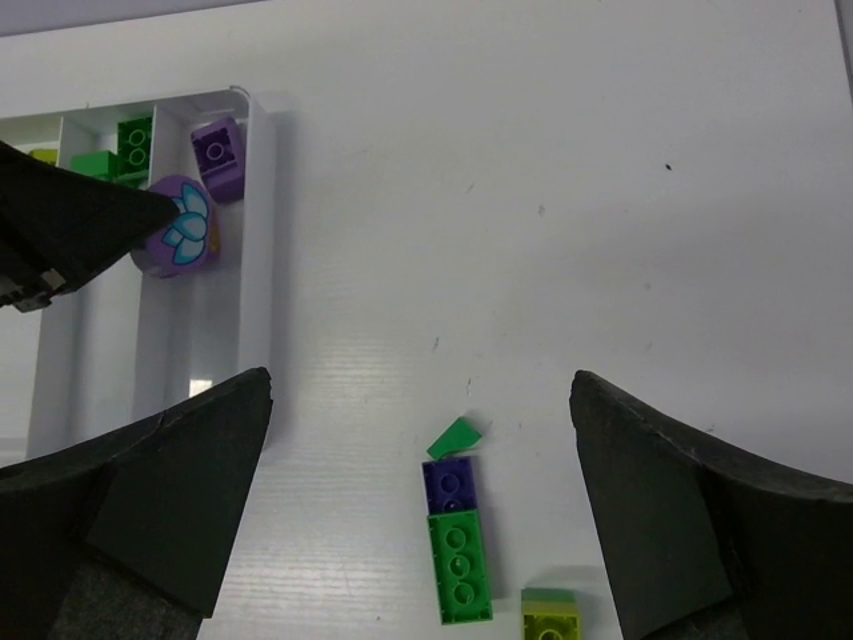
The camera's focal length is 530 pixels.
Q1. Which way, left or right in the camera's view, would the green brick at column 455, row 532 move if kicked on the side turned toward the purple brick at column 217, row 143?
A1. Right

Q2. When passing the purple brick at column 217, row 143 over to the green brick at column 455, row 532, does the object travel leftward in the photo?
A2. No

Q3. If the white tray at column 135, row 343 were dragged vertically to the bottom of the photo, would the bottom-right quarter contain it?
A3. No

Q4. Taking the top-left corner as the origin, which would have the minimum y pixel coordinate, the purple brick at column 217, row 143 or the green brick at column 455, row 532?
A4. The purple brick

